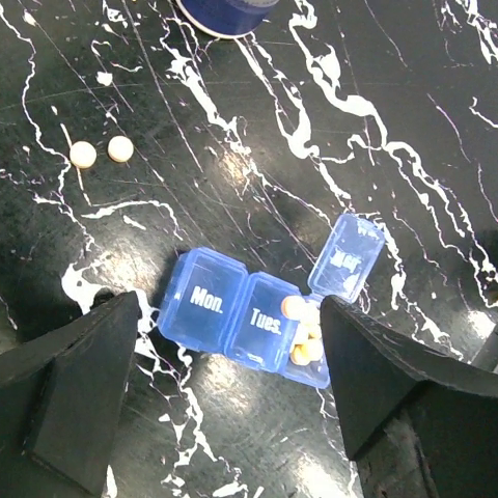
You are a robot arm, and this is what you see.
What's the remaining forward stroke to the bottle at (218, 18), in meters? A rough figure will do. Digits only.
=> 0.12
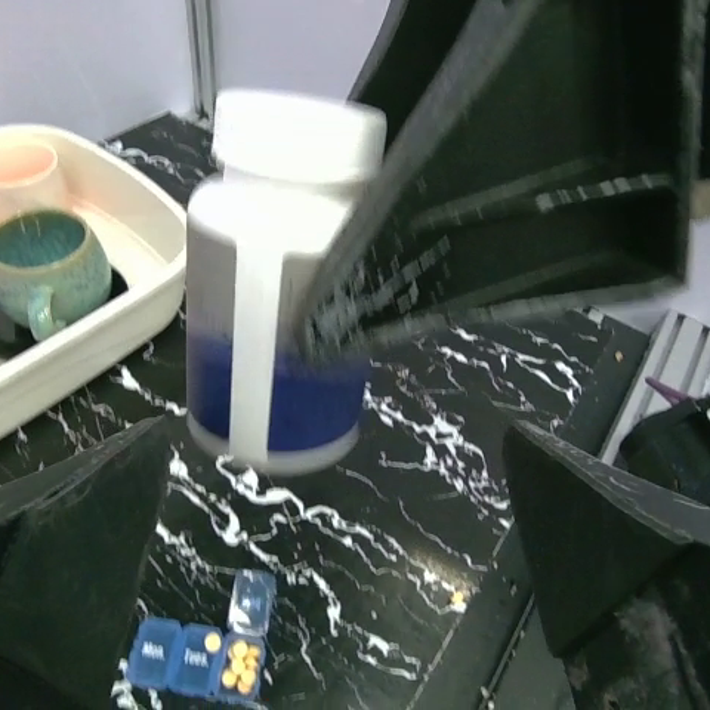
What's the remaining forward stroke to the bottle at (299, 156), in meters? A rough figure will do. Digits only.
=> 0.03
